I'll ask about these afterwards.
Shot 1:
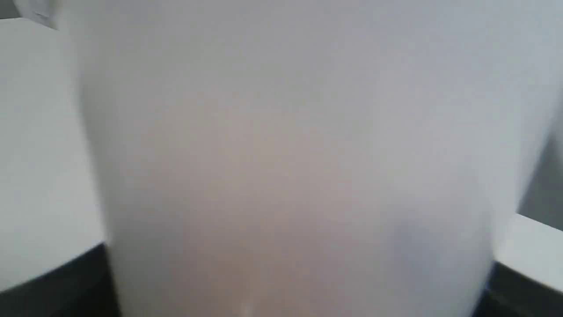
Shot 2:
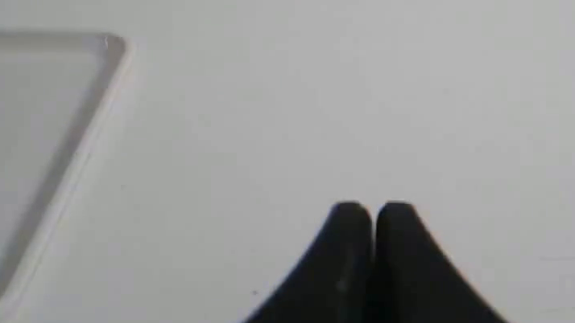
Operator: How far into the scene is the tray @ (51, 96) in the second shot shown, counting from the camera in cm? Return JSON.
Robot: {"result_cm": 47.9}
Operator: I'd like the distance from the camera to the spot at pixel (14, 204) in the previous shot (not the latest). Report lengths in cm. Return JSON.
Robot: {"result_cm": 29.4}
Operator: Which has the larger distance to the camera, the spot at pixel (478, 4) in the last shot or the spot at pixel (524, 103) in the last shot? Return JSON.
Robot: {"result": "spot at pixel (478, 4) in the last shot"}
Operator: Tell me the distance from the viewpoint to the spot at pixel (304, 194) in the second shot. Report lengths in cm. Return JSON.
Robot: {"result_cm": 40.6}
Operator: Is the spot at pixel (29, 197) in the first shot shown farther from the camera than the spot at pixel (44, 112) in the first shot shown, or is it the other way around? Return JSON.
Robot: {"result": "spot at pixel (44, 112) in the first shot shown"}
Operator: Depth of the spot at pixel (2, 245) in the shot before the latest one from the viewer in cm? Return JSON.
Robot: {"result_cm": 25.8}
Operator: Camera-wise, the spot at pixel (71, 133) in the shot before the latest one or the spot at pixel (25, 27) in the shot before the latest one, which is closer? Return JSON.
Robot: {"result": "spot at pixel (71, 133) in the shot before the latest one"}
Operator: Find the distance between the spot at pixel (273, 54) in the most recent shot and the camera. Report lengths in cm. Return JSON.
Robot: {"result_cm": 52.3}
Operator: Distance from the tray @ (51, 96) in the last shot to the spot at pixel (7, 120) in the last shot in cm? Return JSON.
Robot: {"result_cm": 3.3}
